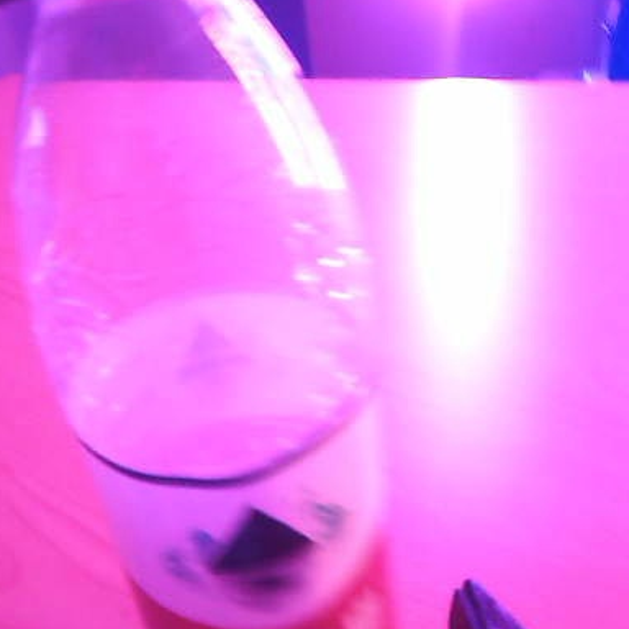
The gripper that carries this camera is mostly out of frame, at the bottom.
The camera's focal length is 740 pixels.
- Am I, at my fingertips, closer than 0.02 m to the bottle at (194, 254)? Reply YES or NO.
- NO
